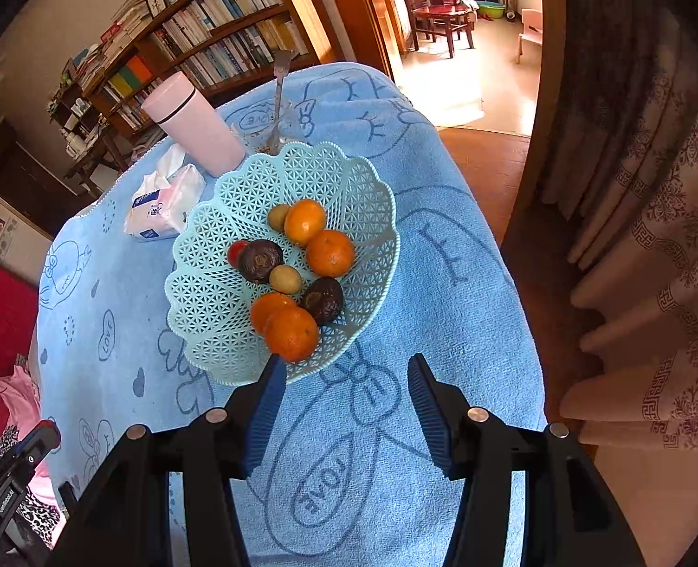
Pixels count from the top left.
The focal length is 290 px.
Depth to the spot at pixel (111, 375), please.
28.6 cm.
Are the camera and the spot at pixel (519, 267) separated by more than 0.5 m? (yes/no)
Yes.
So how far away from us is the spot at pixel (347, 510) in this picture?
16.5 cm.
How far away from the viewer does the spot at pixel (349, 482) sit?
17.5 cm.
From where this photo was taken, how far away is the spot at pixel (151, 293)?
30.6 cm.
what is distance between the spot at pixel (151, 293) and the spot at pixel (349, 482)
31.8 cm.
